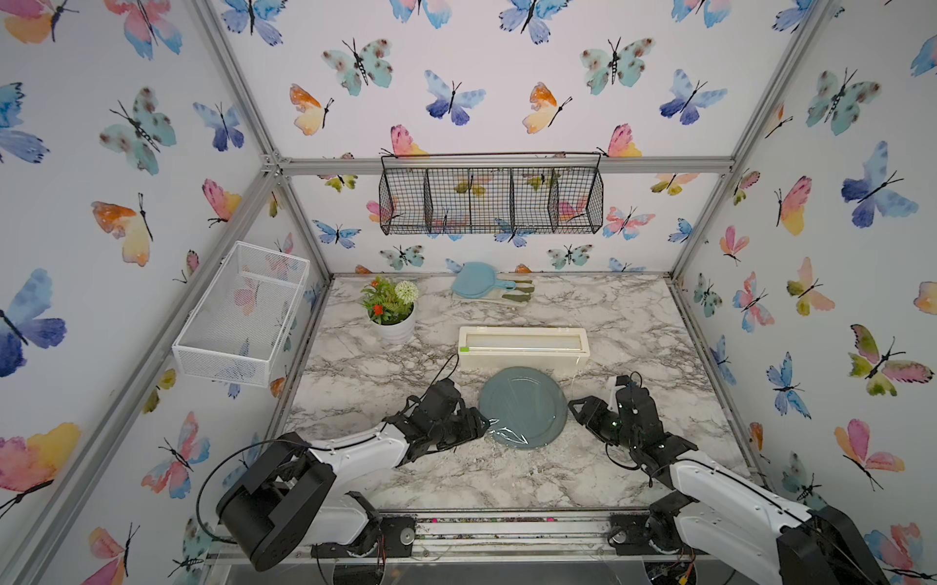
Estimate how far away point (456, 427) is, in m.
0.769
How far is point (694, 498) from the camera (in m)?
0.578
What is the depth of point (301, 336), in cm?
113.2
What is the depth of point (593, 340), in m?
1.068
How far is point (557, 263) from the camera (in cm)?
124.9
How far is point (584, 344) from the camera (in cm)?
96.3
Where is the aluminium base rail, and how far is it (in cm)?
(476, 535), 76.7 cm
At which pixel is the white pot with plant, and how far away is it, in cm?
(390, 308), 94.9 cm
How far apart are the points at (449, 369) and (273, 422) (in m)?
0.478
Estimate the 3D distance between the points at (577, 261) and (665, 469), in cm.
75.9
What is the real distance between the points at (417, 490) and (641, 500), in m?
0.489
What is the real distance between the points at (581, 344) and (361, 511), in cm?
62.9
